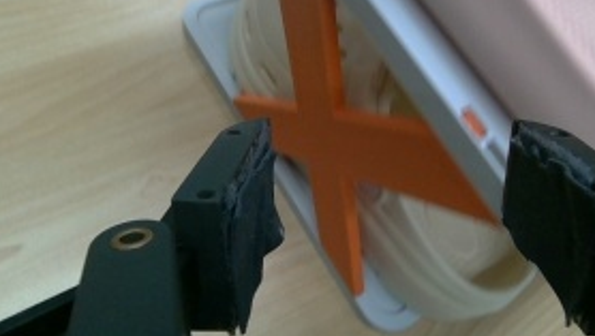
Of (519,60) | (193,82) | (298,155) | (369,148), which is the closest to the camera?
(519,60)

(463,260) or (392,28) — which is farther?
(463,260)

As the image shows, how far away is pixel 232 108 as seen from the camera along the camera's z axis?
31.0 centimetres

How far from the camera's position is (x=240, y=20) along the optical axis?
29.2 cm

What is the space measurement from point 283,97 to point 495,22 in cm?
15.7

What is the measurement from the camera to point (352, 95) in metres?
0.20

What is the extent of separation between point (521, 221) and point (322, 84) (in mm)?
113

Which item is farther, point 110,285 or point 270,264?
point 270,264

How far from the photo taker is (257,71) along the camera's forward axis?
0.928 feet

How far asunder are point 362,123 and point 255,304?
0.454 ft

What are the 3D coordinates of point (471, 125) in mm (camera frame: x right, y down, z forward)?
(51, -13, 131)

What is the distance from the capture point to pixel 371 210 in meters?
0.25

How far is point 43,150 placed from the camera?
28.0cm

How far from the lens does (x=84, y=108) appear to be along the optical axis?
0.29 metres

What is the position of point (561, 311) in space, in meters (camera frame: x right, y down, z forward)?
(0.179, 0.097, 0.301)

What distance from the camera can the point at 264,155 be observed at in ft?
0.32

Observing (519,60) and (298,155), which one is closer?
(519,60)

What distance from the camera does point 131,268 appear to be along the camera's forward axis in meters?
0.07

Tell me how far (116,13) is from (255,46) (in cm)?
11.2

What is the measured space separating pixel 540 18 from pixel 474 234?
0.543 ft

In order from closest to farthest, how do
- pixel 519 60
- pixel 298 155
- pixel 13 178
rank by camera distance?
1. pixel 519 60
2. pixel 298 155
3. pixel 13 178

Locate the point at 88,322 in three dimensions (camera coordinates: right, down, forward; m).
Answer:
(-0.025, 0.018, 0.059)

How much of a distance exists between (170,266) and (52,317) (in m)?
0.02
